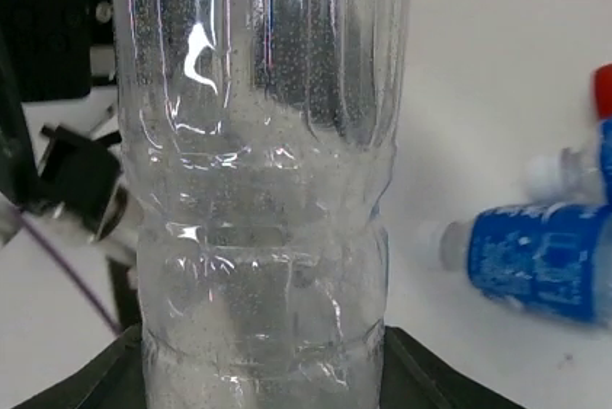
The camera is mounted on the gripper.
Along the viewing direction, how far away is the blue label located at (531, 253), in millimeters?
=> Around 301 millimeters
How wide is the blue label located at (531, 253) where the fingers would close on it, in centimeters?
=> Around 6.4 centimeters
